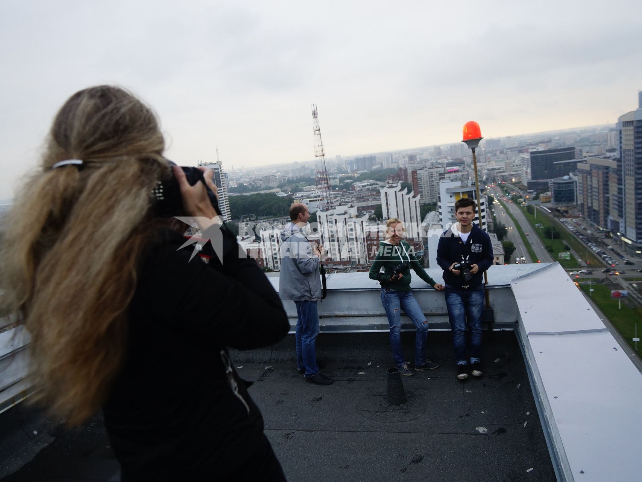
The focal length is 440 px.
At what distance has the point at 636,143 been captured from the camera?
114 feet

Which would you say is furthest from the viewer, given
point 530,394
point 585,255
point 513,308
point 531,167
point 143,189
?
point 531,167

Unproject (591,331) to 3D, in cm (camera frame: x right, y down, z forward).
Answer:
(145, 49, 237)

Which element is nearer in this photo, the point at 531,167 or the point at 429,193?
the point at 429,193

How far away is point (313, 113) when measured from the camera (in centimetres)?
1711

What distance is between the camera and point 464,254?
138 inches

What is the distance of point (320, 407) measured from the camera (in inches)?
119

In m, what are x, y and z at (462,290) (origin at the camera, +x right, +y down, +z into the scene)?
(1.08, 0.38, 3.36)

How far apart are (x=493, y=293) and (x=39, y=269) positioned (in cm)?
327

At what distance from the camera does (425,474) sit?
224 cm

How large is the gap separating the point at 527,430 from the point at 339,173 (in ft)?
65.3

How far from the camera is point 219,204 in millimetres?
1008

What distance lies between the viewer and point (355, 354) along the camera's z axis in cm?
369

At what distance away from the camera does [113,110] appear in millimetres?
831

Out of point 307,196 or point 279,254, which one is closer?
point 279,254

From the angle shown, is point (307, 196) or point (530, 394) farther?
point (307, 196)

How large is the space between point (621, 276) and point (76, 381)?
101 ft

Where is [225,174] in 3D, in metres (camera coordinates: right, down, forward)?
(-1.05, -0.73, 4.82)

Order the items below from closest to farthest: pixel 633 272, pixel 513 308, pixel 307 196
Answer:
pixel 513 308 < pixel 307 196 < pixel 633 272

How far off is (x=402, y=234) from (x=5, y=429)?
10.1ft

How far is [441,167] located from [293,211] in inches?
1232

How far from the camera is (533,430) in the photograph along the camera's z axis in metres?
2.42

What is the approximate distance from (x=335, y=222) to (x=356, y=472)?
20.3ft
